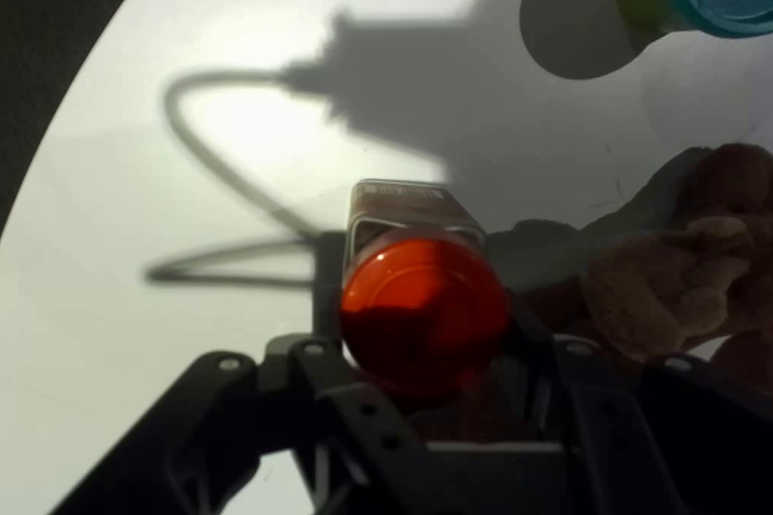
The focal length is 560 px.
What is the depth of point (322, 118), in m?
0.24
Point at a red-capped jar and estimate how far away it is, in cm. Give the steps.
Location: (422, 299)
Edges: (344, 287), (506, 300)
Size in the image = √((506 − 344)² + (300 − 287)²) = 163 px
Real size ≈ 4.2 cm
Depth = focal length × real size / size in the image = 560 × 4.2 / 163 = 14.4 cm
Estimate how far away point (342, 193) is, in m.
0.25
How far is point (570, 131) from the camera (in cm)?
23.4
